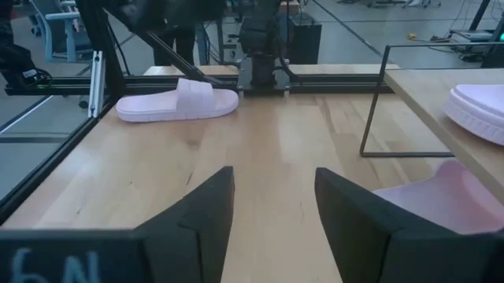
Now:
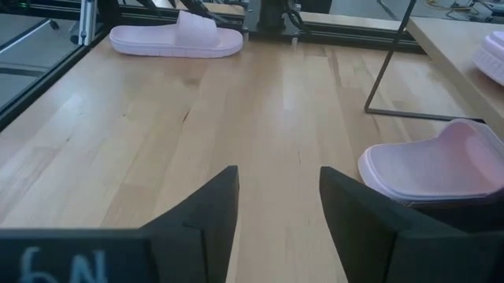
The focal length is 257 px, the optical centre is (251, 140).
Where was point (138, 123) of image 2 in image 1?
[145, 189]
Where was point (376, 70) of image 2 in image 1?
[365, 114]
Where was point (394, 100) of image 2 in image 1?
[387, 140]
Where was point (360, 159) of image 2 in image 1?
hidden
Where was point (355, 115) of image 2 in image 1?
[352, 161]
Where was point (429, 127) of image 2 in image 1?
[426, 166]
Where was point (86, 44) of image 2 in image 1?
[94, 116]
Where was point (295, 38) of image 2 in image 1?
[287, 91]
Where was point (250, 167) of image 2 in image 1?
[254, 223]
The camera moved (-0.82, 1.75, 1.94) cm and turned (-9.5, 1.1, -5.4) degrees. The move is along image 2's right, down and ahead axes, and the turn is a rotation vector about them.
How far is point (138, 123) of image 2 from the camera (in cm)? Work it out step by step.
In image 1: (145, 189)
Lens distortion: small
Without the rotation = (145, 189) rotated by (9.5, -1.1, 5.4) degrees = (139, 136)
Disparity in y = 136 − 123 = 13 px
Pixels from centre = 136 − 140 = -4 px
Depth = (focal length × move down − pixels from centre × move ahead) ÷ disparity = (257 × 1.75 − (-4) × 1.94) ÷ 13 = (449.75 − (-7.76)) ÷ 13 = 457.51 ÷ 13 = 35.2 cm
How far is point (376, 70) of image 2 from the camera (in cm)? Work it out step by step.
In image 1: (365, 114)
Lens distortion: small
Without the rotation = (365, 114) rotated by (9.5, -1.1, 5.4) degrees = (366, 81)
Disparity in y = 81 − 70 = 11 px
Pixels from centre = 81 − 140 = -59 px
Depth = (focal length × move down − pixels from centre × move ahead) ÷ disparity = (257 × 1.75 − (-59) × 1.94) ÷ 11 = (449.75 − (-114.46)) ÷ 11 = 564.21 ÷ 11 = 51.3 cm
